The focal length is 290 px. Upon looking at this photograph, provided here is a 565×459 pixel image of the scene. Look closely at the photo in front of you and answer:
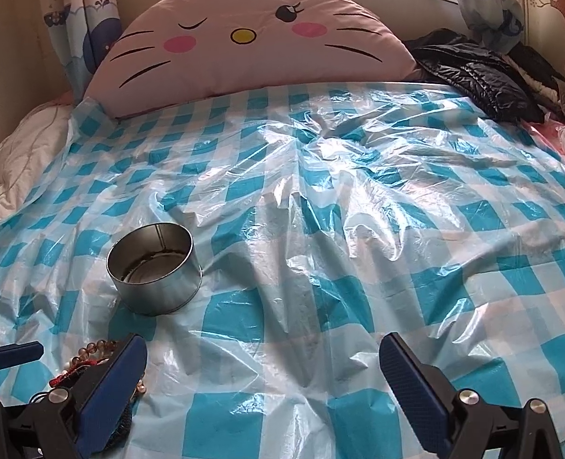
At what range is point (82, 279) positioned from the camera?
0.288 meters

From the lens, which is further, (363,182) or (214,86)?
(214,86)

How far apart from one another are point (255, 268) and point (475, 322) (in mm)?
216

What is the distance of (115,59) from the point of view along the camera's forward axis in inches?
27.12

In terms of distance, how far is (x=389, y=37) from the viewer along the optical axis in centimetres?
73.6

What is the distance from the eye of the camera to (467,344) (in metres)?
0.188

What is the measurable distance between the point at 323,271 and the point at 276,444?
0.511 feet

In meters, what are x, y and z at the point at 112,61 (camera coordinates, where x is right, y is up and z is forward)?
(-0.526, 0.557, 0.691)

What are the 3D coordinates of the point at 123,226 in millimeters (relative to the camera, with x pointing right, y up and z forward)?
(-232, 8, 377)

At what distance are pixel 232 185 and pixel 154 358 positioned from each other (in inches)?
10.95

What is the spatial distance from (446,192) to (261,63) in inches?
25.72

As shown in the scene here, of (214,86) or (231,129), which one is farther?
(214,86)

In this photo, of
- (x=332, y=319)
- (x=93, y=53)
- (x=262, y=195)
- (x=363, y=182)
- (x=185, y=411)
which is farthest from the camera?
(x=93, y=53)

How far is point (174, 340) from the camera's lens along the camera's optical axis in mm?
240

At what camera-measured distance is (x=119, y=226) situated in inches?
14.96

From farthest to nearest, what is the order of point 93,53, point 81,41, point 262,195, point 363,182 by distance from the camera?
point 93,53, point 81,41, point 363,182, point 262,195

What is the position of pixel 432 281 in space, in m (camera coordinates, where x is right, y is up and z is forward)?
(0.142, -0.046, 0.243)

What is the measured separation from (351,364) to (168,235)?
24.7 cm

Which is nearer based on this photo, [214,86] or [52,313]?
[52,313]

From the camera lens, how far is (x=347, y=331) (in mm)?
213

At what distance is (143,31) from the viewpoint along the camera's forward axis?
68.3cm

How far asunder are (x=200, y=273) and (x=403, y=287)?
8.25 inches

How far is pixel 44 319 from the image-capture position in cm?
25.9
